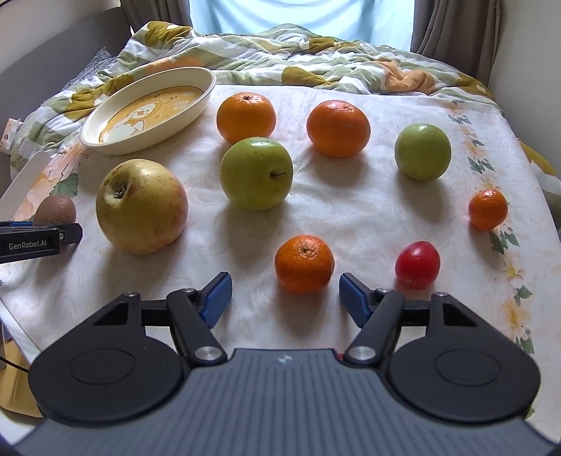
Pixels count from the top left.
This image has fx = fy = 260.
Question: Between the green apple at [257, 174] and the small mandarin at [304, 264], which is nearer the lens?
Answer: Closer: the small mandarin

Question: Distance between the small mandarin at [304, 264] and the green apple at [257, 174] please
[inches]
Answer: The distance is about 2.6 in.

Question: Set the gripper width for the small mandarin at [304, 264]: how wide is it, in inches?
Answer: 1.4 in, roughly.

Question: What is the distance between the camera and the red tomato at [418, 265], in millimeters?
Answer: 142 mm.

